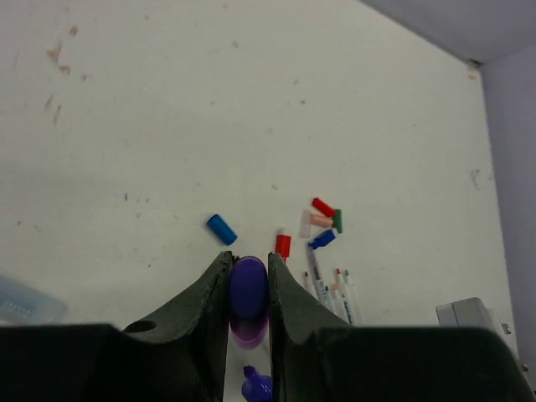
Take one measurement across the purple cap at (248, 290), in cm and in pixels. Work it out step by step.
Physical span ~ 2.4 cm
Edges: (248, 256), (248, 318)
Span in pixels = 318 - 256 = 62 px
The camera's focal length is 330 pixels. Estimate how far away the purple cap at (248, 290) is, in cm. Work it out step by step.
Distance = focal length * physical span / span in pixels = 330 * 2.4 / 62 = 12.8 cm
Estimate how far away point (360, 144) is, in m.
0.472
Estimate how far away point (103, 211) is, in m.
0.274
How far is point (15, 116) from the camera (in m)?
0.249
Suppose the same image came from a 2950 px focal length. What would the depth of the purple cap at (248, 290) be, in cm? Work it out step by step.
Distance = focal length * physical span / span in pixels = 2950 * 2.4 / 62 = 114.2 cm
